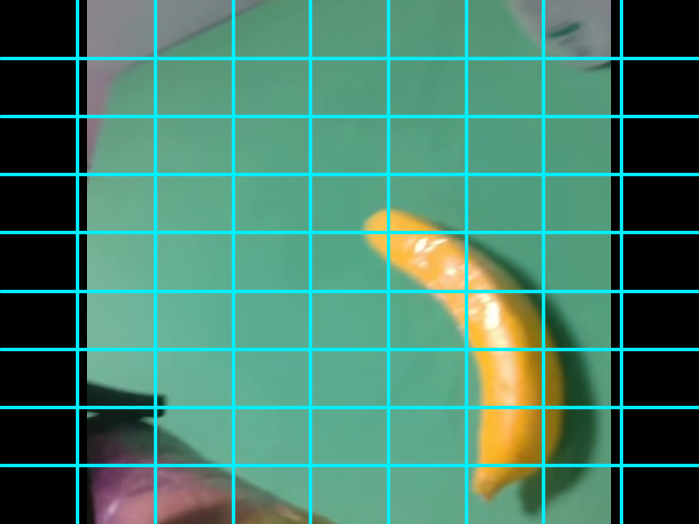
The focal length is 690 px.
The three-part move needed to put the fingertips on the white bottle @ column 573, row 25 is 0.11 metres right, 0.06 metres up and 0.28 metres forward.
